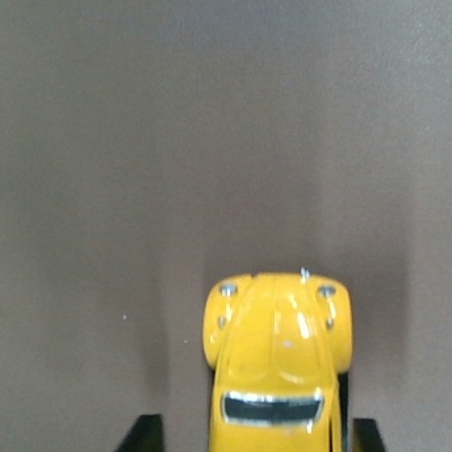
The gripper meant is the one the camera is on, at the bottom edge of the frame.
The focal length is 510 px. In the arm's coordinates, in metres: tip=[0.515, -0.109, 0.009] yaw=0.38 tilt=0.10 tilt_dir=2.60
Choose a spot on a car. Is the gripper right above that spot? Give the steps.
Car: pixel (277, 426)
Spot straight below the gripper: (260, 442)
Offset right in the picture ≈ 0.008 m
Offset up in the picture ≈ 0.017 m
Picture right, in the arm's axes = (cos(yaw), sin(yaw)) = (cos(0.38), sin(0.38)) = (0.929, 0.371)
Picture up, in the arm's axes = (-sin(yaw), cos(yaw)) = (-0.371, 0.929)
Move = offset right × picture right + offset up × picture up = 0.008 × (0.929, 0.371) + 0.017 × (-0.371, 0.929) = (0.001, 0.019) m
Target = tip + move = (0.515, -0.109) + (0.001, 0.019) = (0.516, -0.090) m
Length of the move = √(0.001² + 0.019²) = 0.019 m
Lined up (within 0.02 m)? 0.019 < 0.02, so yes
